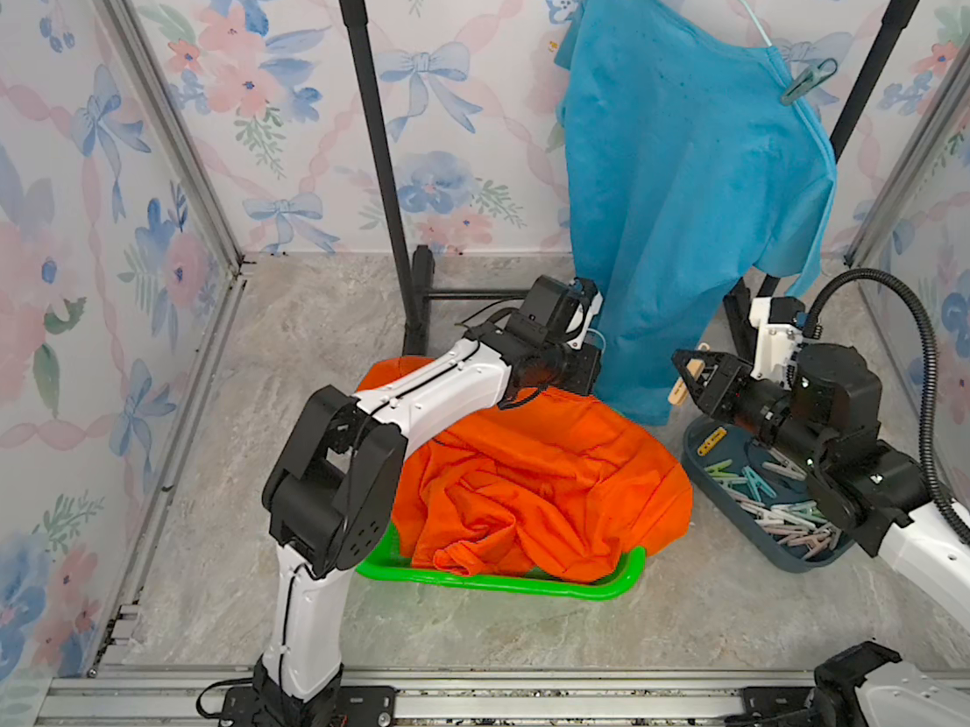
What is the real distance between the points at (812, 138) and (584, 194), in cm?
39.1
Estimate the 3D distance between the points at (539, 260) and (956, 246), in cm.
67.9
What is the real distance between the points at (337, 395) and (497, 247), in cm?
74.7
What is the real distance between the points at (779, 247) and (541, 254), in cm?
59.4
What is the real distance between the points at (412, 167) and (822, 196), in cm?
69.5
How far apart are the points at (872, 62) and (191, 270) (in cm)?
106.1
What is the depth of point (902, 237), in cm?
115.5
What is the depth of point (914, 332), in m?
0.533
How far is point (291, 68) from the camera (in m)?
0.980
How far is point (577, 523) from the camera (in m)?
0.864
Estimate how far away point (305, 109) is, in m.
1.036
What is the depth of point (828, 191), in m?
0.620
